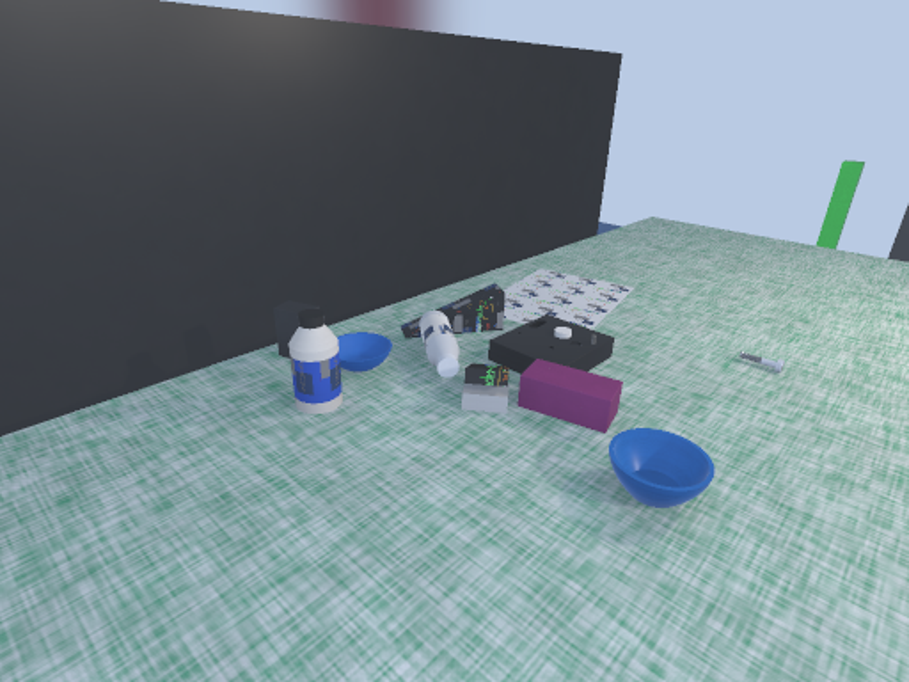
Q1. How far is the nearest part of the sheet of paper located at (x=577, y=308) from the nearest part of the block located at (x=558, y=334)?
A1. 0.4 inches

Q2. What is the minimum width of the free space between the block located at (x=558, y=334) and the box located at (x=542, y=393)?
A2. 0.5 inches

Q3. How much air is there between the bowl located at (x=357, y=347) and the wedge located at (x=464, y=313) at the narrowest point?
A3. 2.7 inches

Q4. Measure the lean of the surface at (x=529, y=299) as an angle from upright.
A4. 90°

